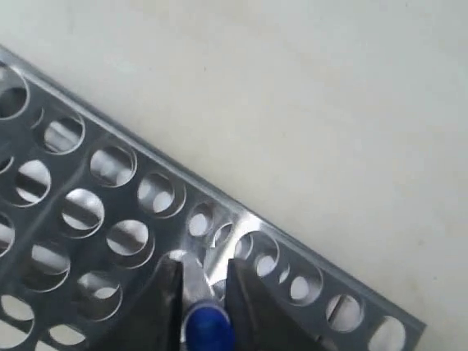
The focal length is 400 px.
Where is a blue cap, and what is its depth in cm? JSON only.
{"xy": [209, 333], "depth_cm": 9.2}
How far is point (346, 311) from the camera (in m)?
0.20
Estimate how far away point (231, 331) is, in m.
0.10
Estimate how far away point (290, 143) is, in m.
0.28
